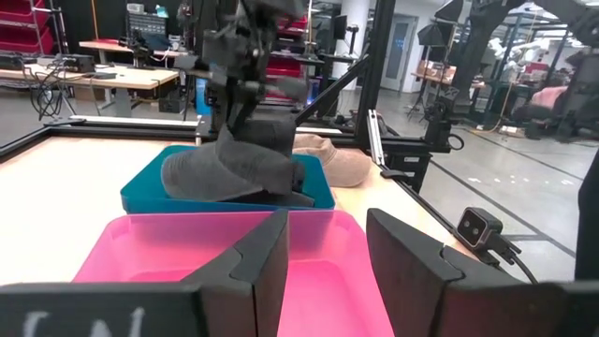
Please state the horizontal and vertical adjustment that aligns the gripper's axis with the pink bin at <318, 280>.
0.8 centimetres right / 18.1 centimetres down
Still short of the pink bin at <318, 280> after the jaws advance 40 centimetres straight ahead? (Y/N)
N
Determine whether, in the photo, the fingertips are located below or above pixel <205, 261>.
above
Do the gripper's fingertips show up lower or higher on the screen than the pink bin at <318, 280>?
higher
